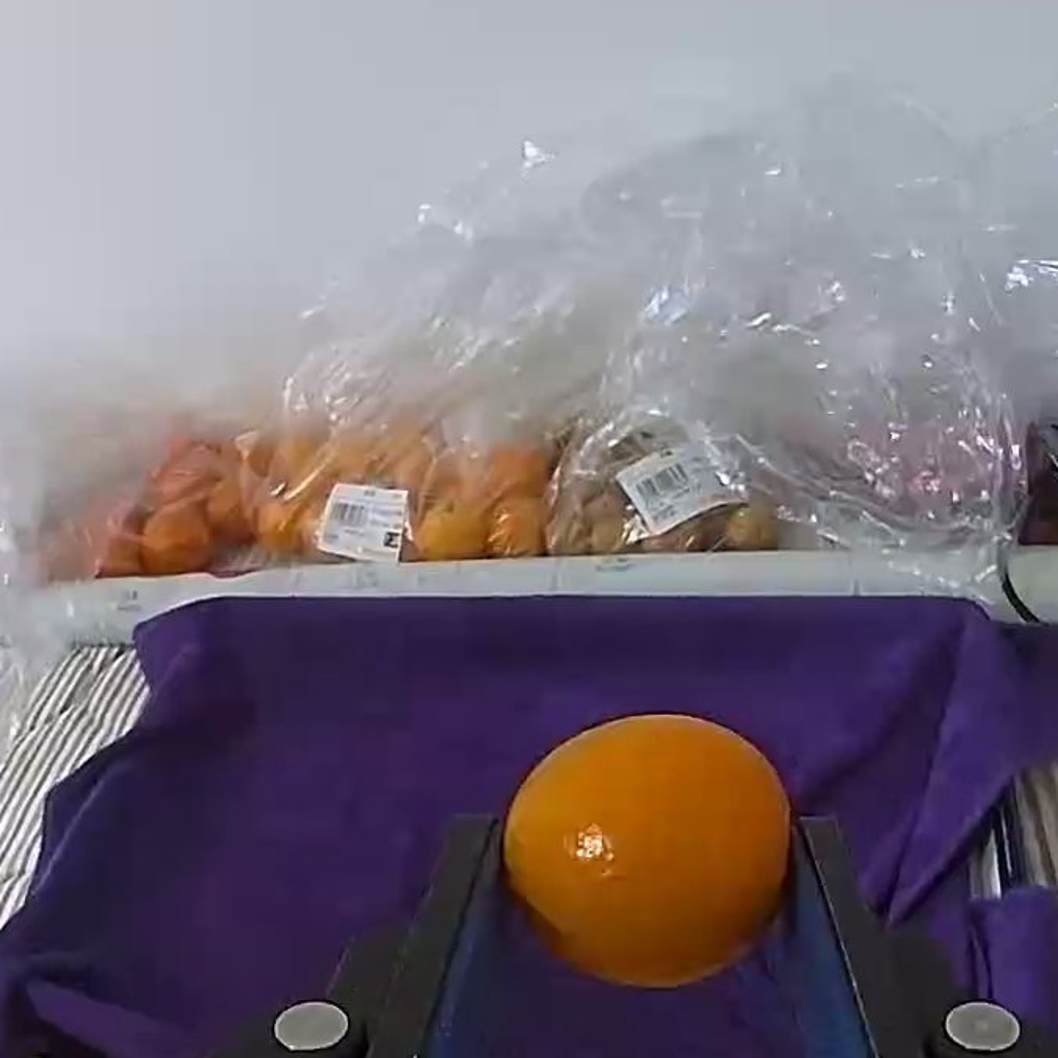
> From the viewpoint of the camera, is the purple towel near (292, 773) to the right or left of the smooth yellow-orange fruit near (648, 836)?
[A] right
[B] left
B
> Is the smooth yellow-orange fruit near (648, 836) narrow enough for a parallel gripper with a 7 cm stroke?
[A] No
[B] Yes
B
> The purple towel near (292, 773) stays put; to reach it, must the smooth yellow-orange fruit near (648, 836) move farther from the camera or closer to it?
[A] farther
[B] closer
A
